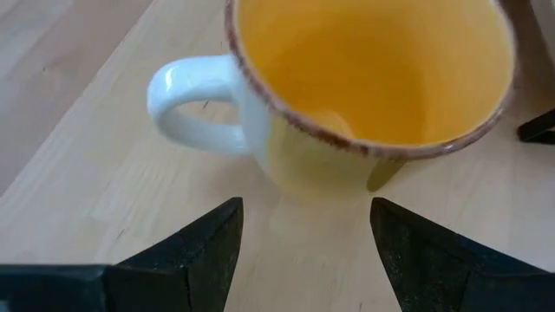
How far is the spot at column 105, row 113 away from the spot at column 144, row 107 in m? No need to be exact. Answer: 0.02 m.
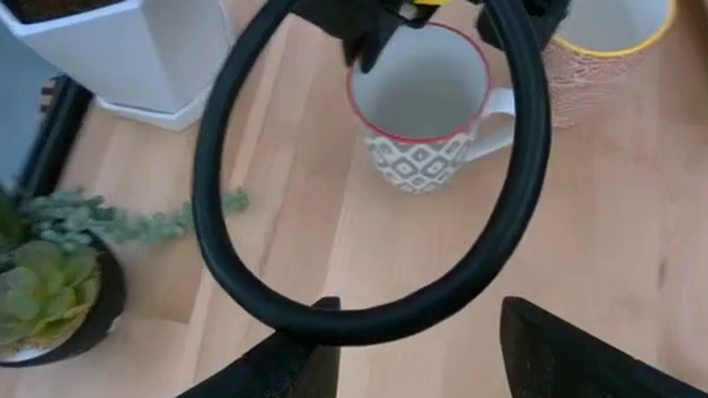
How far is the spot at column 577, row 95 away from the spot at column 244, row 102 in m? No need to be exact. Answer: 0.26 m.
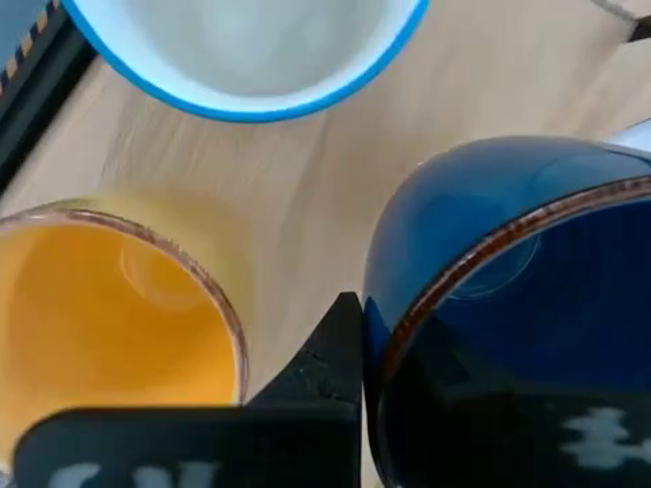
How far is the spot at column 570, row 69 away from the spot at column 468, row 118 in m? No need to be exact. Answer: 0.05 m.
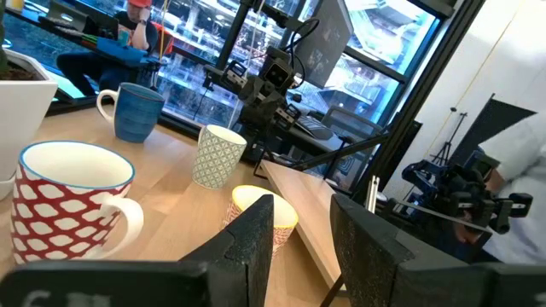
How far is the spot at column 325, row 34 away from the spot at column 481, row 280 in m? No need to be exact. Answer: 1.34 m.
